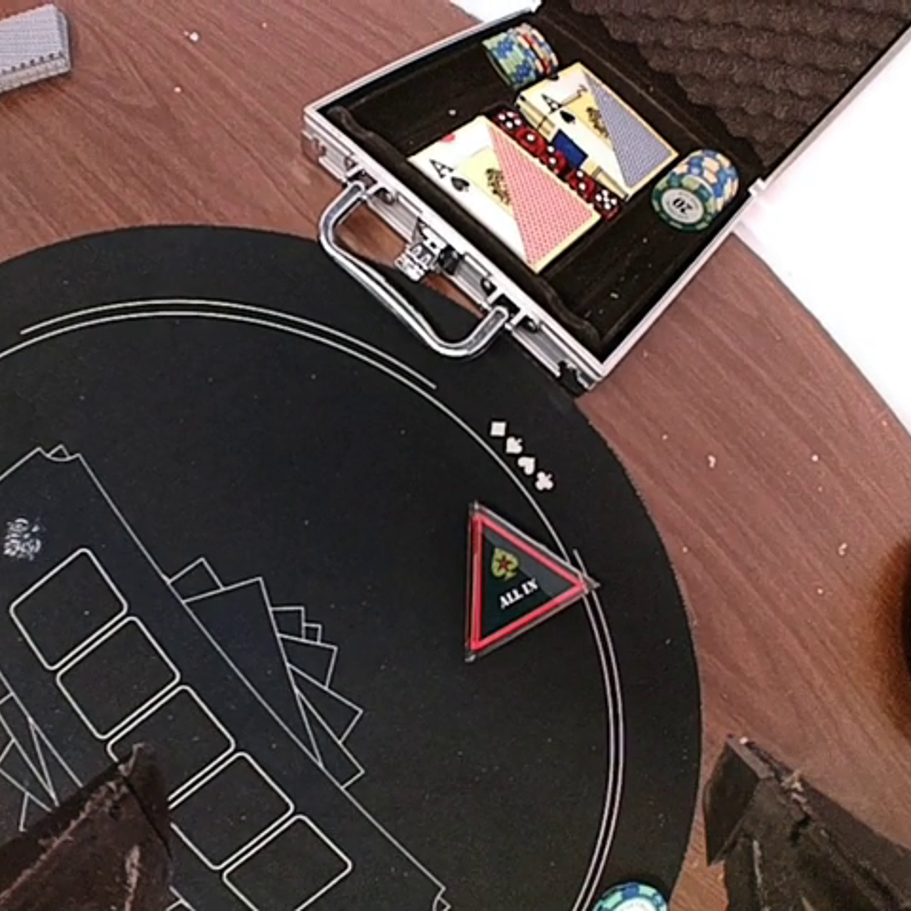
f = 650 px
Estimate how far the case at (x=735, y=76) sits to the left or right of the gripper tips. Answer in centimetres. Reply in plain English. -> Compared with the fingertips, the case at (x=735, y=76) sits off to the side by 18.3 centimetres to the right.
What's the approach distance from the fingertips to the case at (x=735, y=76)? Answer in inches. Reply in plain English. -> The forward distance from the fingertips along the gripper's pointing direction to the case at (x=735, y=76) is 12.8 inches.
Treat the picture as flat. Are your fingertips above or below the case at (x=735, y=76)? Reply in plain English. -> In the picture, the fingertips are below the case at (x=735, y=76).
